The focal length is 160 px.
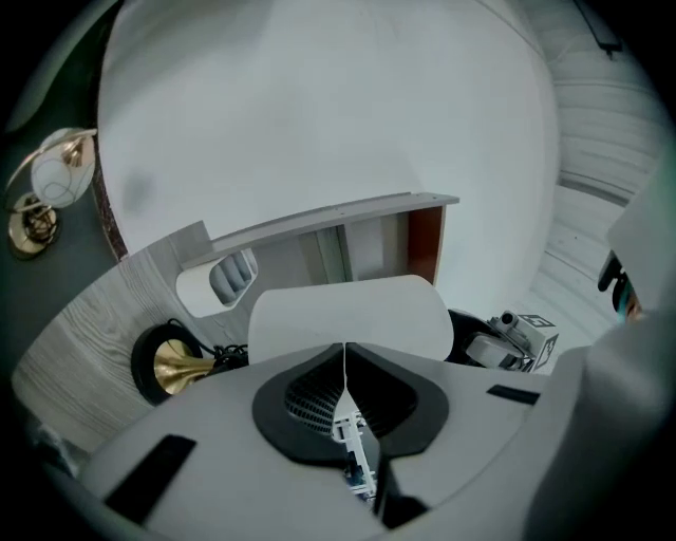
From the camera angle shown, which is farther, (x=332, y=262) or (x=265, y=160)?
(x=332, y=262)

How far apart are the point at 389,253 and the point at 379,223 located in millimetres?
100

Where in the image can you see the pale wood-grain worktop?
[86, 339]

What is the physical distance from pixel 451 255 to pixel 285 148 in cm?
65.0

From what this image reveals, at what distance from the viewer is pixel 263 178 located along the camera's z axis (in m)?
0.310

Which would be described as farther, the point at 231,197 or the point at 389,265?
the point at 389,265

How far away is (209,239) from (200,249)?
0.194 feet

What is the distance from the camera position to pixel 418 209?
373mm

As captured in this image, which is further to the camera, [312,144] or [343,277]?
[343,277]

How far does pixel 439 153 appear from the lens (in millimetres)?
364

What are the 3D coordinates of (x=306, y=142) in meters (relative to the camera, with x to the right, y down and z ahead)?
(-0.072, -0.284, 0.296)

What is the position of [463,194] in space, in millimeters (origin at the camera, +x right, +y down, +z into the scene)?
(432, -261, 444)

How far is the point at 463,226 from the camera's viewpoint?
50.5 cm

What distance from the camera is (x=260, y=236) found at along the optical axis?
26.2 cm

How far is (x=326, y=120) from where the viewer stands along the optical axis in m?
0.282

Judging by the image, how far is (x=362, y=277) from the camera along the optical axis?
48.8 centimetres

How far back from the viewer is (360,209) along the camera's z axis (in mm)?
295

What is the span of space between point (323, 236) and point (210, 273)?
0.860 feet
